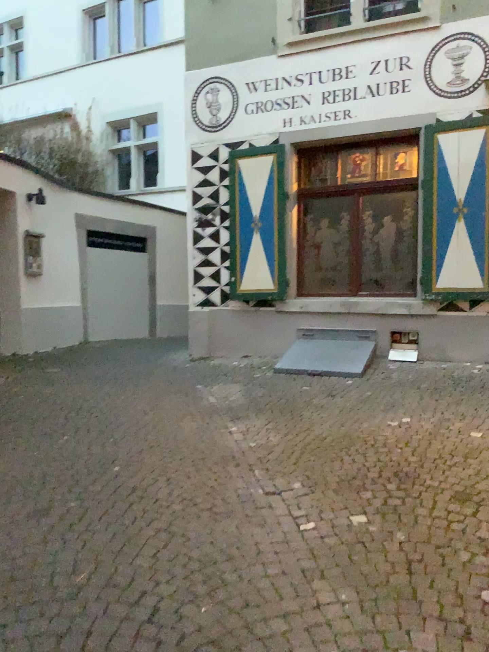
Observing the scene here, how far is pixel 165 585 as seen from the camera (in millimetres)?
2086

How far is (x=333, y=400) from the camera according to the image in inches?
192

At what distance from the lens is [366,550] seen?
2.40 meters

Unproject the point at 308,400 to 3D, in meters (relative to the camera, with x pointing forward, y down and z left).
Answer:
(4.95, 0.74, -0.59)

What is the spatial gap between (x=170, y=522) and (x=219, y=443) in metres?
1.27

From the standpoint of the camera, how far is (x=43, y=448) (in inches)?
140

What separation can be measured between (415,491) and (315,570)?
0.95m

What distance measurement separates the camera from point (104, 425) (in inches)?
163

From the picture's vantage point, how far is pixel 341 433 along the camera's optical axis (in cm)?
397

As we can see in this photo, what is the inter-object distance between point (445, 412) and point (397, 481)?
4.42 ft

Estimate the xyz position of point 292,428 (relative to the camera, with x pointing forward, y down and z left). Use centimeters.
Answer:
(418, 84, -38)

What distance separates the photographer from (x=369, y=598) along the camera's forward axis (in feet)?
6.76

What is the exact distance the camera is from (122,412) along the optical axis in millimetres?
4516

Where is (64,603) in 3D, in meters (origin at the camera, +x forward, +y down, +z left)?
(1.94, 1.02, 0.65)

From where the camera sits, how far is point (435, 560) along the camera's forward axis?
2297mm

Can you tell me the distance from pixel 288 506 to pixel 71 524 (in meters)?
1.09

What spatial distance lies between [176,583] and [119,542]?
0.40m
